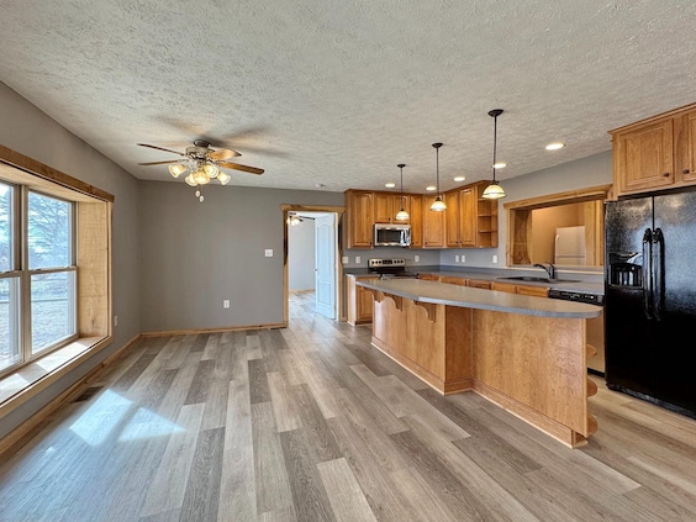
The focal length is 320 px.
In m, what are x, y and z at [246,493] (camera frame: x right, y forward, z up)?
(-0.52, 1.70, -1.20)

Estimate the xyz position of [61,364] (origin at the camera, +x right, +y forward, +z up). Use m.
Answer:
(-2.43, 2.85, -0.88)

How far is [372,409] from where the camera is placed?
8.37 feet

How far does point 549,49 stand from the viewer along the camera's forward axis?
1.68 metres

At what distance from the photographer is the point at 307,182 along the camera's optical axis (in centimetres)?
499

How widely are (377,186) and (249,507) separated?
4.70 m

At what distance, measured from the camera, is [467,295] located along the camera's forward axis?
2570mm

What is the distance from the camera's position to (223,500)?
1.65 metres

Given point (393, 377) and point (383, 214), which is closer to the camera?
point (393, 377)

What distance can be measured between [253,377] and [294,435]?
3.99ft

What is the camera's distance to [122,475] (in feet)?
6.13

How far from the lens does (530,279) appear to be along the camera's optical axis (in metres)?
4.35

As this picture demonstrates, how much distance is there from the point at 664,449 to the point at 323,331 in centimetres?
402

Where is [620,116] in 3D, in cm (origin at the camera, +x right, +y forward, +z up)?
(225, 252, 119)

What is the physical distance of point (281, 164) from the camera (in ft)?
13.2

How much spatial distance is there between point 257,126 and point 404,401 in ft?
8.80

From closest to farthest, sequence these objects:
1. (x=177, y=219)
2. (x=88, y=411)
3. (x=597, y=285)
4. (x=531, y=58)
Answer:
(x=531, y=58), (x=88, y=411), (x=597, y=285), (x=177, y=219)

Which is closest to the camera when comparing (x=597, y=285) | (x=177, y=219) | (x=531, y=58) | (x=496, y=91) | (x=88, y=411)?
(x=531, y=58)

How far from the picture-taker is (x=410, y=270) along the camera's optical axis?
6.29 metres

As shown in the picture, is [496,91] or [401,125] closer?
[496,91]

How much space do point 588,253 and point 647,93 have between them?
3.28 metres

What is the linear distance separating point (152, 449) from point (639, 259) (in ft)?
12.8

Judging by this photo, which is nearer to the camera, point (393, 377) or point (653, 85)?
point (653, 85)
